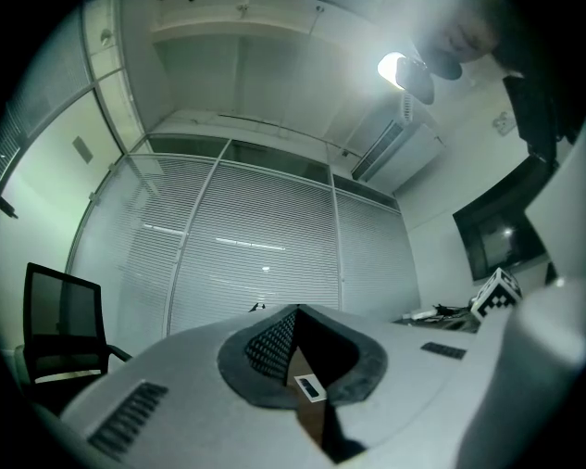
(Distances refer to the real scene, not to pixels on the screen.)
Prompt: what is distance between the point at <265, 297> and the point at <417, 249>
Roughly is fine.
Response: 78 inches

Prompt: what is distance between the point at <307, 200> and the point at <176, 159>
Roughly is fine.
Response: 57 inches

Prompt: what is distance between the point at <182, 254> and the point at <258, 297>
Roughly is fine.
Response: 25 inches

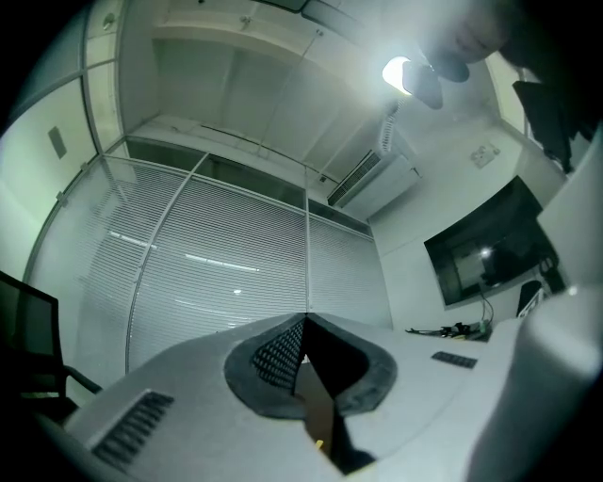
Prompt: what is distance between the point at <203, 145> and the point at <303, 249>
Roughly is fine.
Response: 68 inches

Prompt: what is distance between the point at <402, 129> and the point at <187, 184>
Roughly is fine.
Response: 106 inches

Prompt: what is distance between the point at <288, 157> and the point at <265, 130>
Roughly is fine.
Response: 21 inches

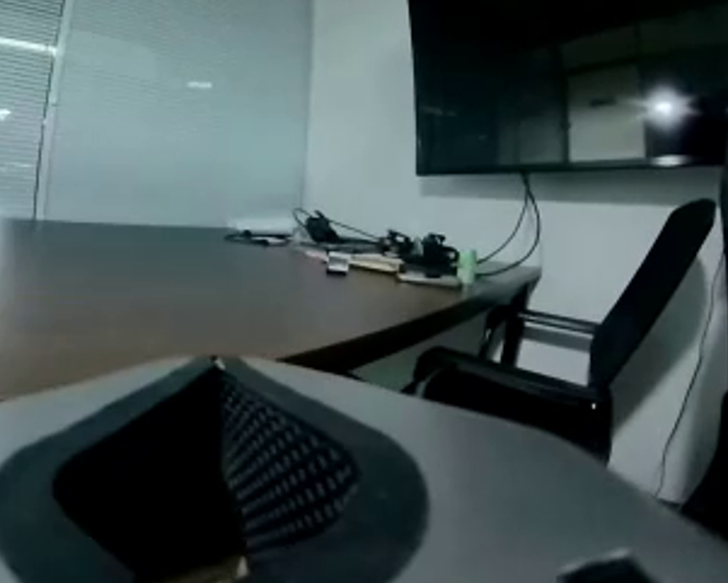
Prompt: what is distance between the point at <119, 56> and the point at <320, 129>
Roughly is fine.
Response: 41 inches

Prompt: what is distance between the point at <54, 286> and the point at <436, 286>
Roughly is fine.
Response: 30 inches

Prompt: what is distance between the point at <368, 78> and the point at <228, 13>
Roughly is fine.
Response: 29 inches

